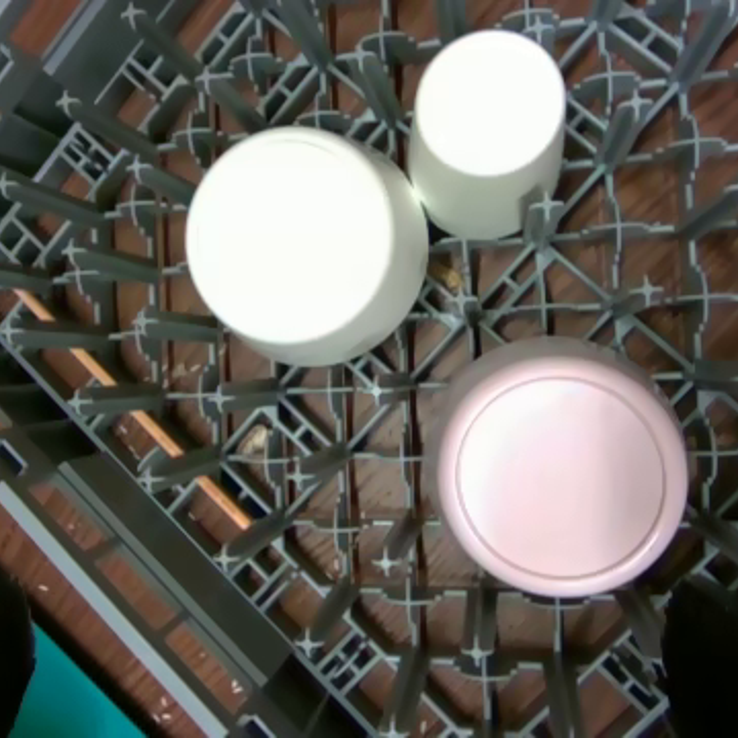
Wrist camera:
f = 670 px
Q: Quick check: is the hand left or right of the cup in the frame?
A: Right
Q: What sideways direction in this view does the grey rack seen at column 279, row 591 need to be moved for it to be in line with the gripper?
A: Right
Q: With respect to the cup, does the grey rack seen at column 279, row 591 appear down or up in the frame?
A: Down
